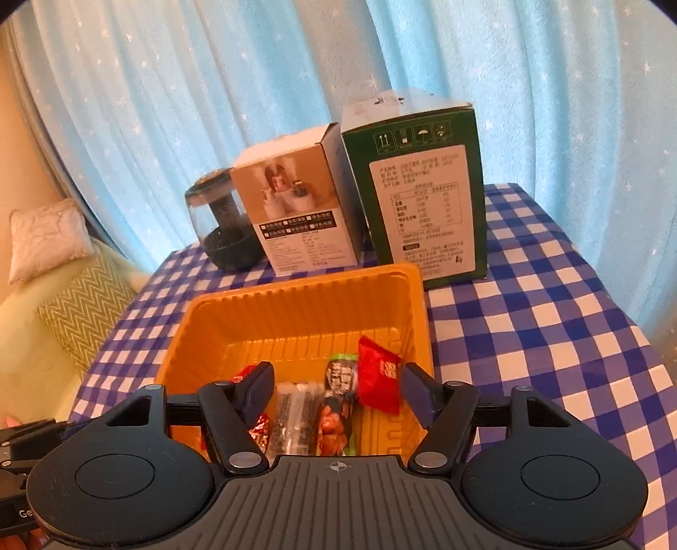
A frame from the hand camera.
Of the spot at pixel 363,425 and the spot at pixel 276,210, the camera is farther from the spot at pixel 276,210.
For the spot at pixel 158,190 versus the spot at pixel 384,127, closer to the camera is the spot at pixel 384,127.
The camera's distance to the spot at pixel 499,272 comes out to 35.6cm.
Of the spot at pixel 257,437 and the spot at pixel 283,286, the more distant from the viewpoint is the spot at pixel 283,286.
